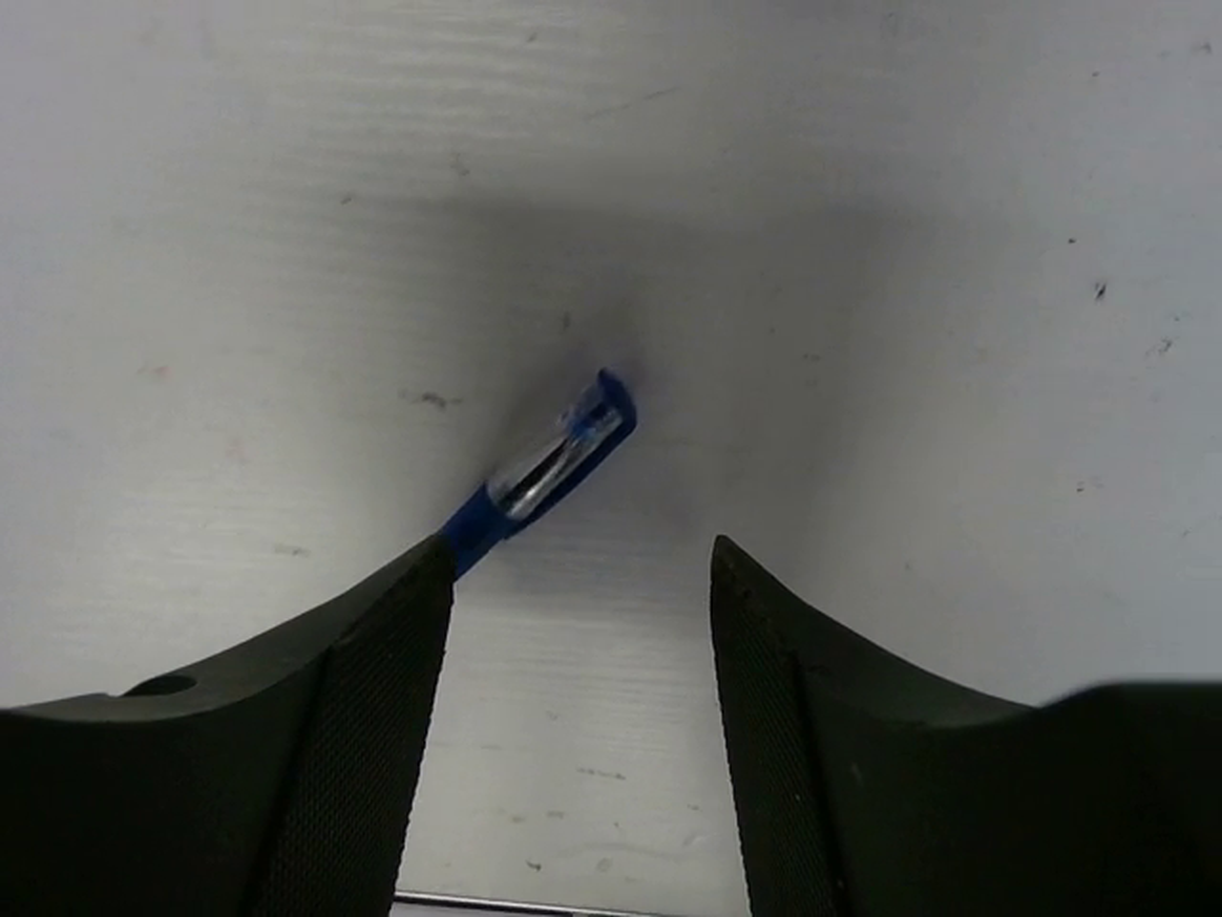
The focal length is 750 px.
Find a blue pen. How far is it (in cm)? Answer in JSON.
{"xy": [537, 478], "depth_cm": 14.2}
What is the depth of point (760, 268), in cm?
11.4
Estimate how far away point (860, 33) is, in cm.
9.2
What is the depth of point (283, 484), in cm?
15.6
